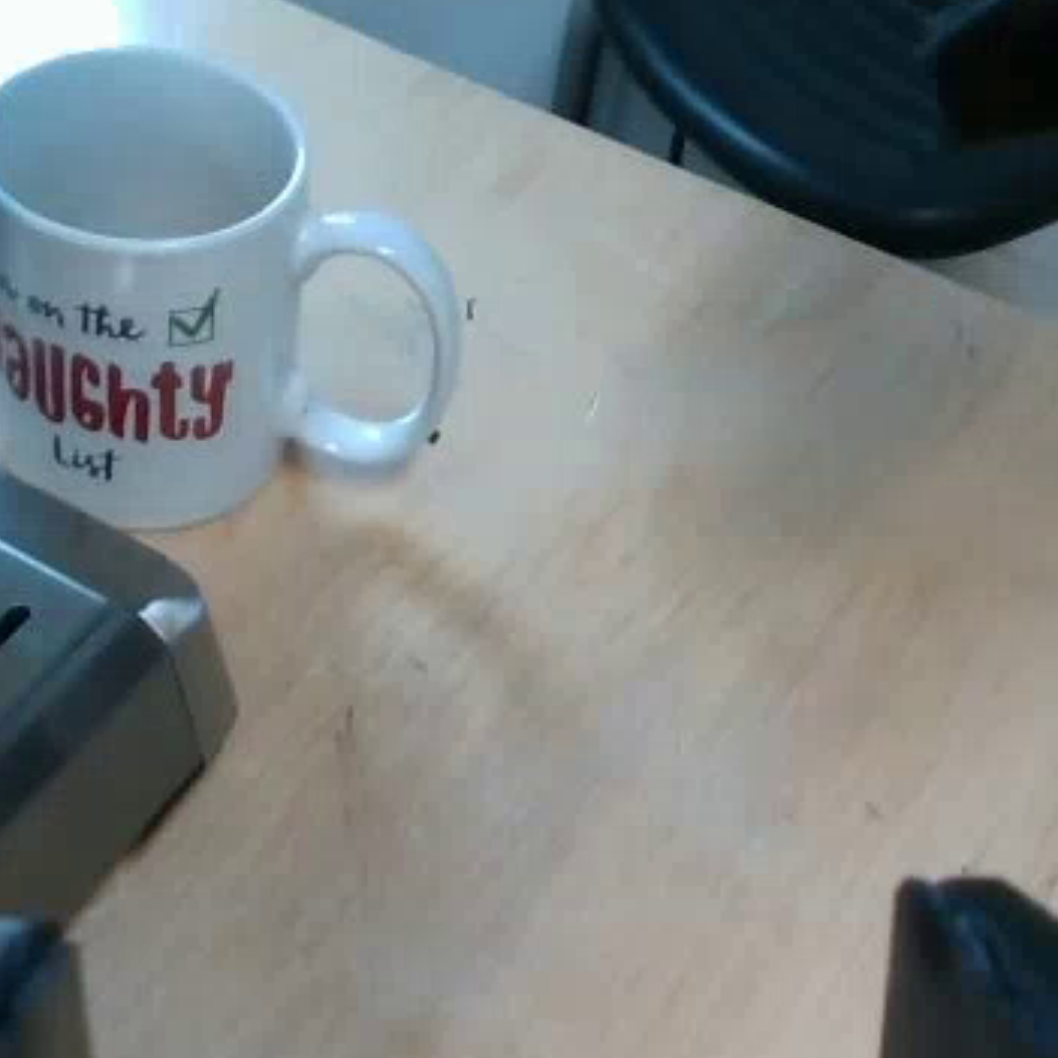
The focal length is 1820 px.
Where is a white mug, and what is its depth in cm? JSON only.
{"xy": [143, 381], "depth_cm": 43.8}
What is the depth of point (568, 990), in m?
0.406
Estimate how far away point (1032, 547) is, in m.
0.515
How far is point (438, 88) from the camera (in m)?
0.631
